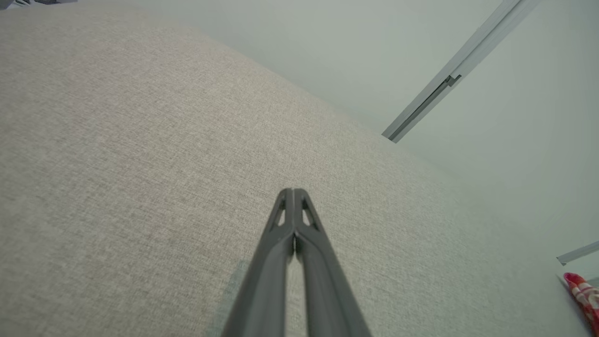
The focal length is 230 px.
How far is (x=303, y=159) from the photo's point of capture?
237 millimetres

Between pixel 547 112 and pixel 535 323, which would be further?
pixel 547 112

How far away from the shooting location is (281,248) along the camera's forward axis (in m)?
0.073

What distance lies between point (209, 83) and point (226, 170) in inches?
5.04

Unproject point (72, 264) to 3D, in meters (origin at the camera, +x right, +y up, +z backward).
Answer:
(-0.113, -0.043, -0.108)

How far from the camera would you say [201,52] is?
29.8 cm

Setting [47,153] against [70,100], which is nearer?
[47,153]

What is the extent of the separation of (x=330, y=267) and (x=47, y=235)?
0.144m

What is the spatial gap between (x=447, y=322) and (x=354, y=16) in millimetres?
630

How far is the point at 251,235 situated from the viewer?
15.8cm

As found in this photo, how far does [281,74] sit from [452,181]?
512mm

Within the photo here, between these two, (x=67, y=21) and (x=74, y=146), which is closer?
(x=74, y=146)

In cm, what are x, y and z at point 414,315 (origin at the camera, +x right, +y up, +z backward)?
(9.2, -11.0, -17.9)

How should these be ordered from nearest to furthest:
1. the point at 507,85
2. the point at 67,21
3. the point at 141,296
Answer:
the point at 141,296, the point at 67,21, the point at 507,85

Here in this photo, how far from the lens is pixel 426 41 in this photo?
22.12 inches

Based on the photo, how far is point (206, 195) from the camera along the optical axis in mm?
161

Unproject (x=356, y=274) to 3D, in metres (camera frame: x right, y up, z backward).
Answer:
(0.044, -0.075, -0.177)

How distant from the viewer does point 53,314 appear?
95 millimetres

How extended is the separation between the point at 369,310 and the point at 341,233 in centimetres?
6.0

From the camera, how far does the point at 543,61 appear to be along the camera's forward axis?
0.546 m

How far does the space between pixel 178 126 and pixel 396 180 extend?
0.259 metres

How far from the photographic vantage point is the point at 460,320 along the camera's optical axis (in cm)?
19.8

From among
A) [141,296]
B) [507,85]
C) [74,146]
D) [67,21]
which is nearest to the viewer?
[141,296]
